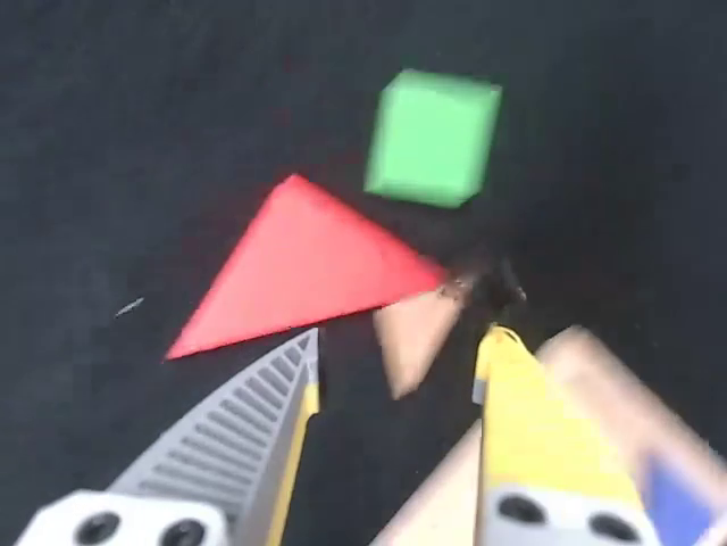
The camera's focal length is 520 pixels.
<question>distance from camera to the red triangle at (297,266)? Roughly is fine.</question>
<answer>About 17 cm</answer>
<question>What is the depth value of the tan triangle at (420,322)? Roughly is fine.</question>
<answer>About 18 cm</answer>
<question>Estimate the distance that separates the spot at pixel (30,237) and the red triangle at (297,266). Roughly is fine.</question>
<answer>About 9 cm</answer>
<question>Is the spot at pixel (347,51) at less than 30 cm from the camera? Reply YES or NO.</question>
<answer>YES</answer>
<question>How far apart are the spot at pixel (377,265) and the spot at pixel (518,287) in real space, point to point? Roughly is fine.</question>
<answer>About 6 cm</answer>
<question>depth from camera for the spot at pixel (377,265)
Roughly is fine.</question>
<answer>About 17 cm</answer>
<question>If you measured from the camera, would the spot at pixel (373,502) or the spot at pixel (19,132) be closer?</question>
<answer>The spot at pixel (19,132)</answer>
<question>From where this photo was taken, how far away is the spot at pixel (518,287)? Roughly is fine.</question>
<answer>About 19 cm</answer>
